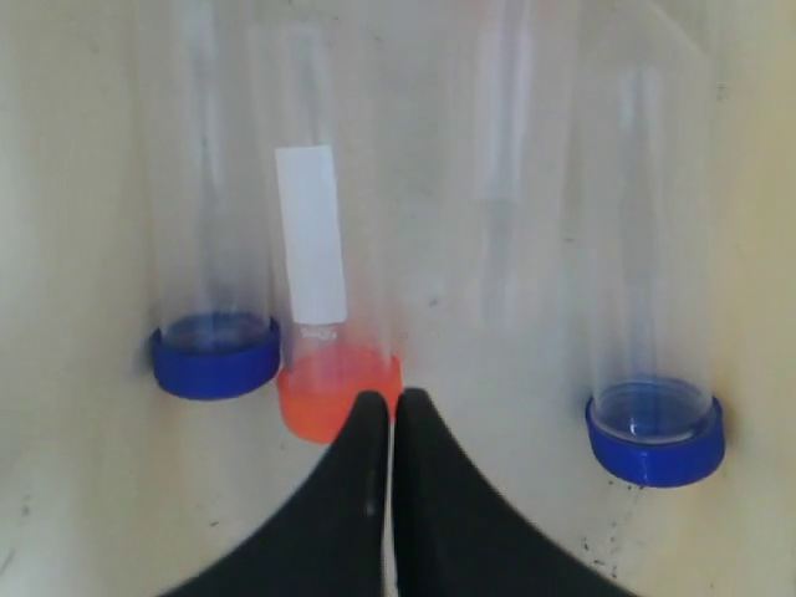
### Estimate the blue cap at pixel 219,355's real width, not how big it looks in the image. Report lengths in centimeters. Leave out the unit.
3.4

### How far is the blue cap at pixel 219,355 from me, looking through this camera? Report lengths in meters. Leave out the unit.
0.162

